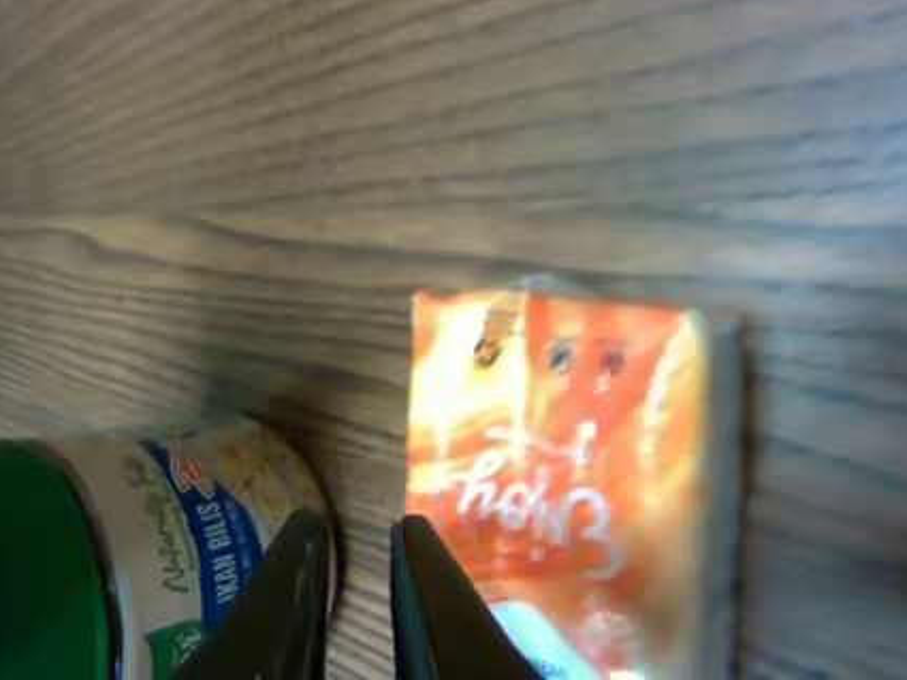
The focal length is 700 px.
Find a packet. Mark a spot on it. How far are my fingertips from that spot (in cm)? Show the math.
Where the fingertips would meet: pixel (363, 547), depth ≈ 9.5 cm
Packet: pixel (577, 391), depth ≈ 10.6 cm
Ahead = object depth - fingertip depth = 10.6 - 9.5 = 1.1 cm
Right of the fingertips ≈ 3.3 cm
Down from the fingertips ≈ -2.0 cm
Distance = √(ahead² + right² + down²) = √(1.1² + 3.3² + (-2.0)²) = 4.0 cm
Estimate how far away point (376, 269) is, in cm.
16.2
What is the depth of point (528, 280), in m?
0.138
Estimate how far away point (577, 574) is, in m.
0.105
